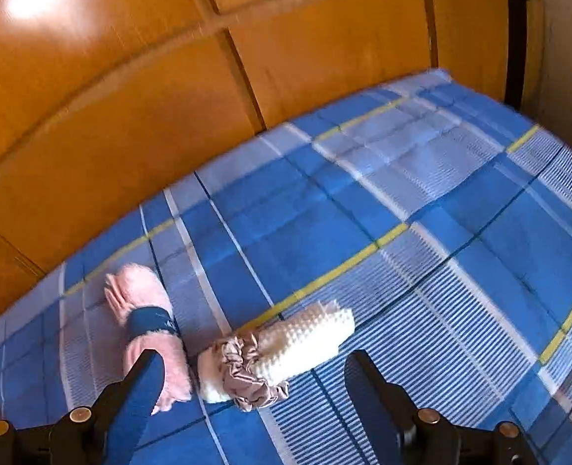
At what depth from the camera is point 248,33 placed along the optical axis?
313mm

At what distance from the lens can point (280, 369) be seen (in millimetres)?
162

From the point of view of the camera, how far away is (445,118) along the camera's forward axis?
13.17 inches

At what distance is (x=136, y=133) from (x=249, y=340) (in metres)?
0.28

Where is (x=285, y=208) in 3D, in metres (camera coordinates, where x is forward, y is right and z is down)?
(0.288, 0.000, -0.023)

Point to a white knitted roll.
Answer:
[300, 340]

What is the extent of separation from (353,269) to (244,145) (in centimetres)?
22.5

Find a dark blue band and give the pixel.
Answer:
[148,326]

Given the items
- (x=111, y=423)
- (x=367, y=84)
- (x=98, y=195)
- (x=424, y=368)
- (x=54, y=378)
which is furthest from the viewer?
(x=367, y=84)

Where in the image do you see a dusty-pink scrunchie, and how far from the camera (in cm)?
[248,370], 16.3 cm

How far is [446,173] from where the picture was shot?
0.28m

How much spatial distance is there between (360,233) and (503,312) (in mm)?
135

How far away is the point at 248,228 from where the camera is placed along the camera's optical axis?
28.1 centimetres

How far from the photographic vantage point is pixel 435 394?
15.7cm

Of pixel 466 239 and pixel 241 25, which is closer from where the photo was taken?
pixel 466 239

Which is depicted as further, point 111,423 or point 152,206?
point 152,206

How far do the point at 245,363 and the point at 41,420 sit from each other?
9.37 inches

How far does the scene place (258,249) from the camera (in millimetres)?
264

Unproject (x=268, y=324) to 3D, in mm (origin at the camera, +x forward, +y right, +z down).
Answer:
(217, -12, 67)

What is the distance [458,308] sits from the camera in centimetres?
19.1
